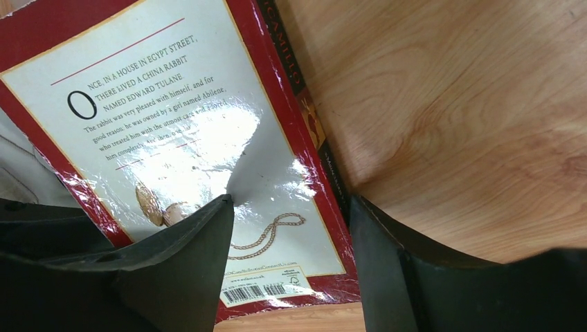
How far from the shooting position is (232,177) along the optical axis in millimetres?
140

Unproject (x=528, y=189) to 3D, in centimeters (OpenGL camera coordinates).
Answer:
(8.7, -0.9, -10.8)

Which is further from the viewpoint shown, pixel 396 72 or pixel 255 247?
pixel 255 247

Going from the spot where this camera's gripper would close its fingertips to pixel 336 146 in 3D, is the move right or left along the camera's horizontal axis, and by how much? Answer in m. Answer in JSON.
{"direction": "right", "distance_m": 0.027}

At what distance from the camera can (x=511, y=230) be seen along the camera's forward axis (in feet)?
0.40

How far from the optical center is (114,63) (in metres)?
0.12

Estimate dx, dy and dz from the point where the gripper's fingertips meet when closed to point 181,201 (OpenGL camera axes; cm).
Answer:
(-5.0, -0.1, -0.3)

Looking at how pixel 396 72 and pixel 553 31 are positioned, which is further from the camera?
pixel 396 72

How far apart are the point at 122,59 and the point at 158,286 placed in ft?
0.31

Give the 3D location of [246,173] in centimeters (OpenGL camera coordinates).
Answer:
(-2.0, -0.4, -13.7)

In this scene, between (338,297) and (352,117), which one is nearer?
(352,117)

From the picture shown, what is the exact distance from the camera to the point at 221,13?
103 millimetres

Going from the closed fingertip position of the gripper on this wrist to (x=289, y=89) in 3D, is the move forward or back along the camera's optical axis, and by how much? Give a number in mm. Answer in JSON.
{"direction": "back", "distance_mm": 36}

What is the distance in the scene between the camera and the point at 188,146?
0.13 m

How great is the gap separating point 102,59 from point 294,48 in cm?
7.7

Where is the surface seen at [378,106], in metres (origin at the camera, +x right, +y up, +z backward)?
(0.034, 0.023, -0.115)

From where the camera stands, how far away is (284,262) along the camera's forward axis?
163 mm

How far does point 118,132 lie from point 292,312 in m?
0.21

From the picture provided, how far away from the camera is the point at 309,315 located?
25.1 cm

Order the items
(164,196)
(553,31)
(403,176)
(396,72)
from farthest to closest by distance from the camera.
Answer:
(164,196) > (403,176) > (396,72) > (553,31)

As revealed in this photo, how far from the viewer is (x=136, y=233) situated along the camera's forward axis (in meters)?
0.17

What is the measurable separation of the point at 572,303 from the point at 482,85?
0.265 ft

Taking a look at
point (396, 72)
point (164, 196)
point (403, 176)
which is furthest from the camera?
point (164, 196)

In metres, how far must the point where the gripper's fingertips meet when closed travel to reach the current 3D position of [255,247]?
0.03

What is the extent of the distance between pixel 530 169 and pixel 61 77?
0.19 metres

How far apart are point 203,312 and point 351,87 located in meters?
0.10

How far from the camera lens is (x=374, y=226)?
0.10 meters
